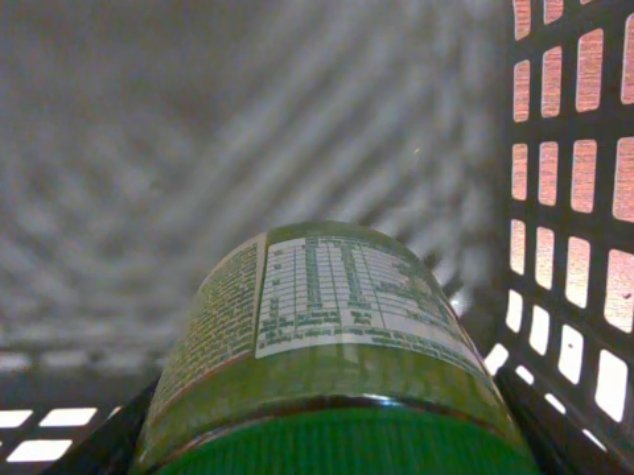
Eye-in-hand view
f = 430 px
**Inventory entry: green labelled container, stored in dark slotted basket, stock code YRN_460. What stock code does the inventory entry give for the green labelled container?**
YRN_460

**Estimate the true distance between the spot at (633, 355) and the spot at (511, 240). I need it in centimeters. Leave out the unit.**
8.4

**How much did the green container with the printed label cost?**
The photo doesn't show what the container cost, so I can't tell.

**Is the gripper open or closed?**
Can't tell; no fingers clearly visible

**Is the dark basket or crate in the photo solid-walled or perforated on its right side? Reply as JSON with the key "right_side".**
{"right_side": "perforated"}

**Which of the spot at (509, 298) and the green-lidded jar at (325, 356) is at the greater distance from the camera?**
spot at (509, 298)

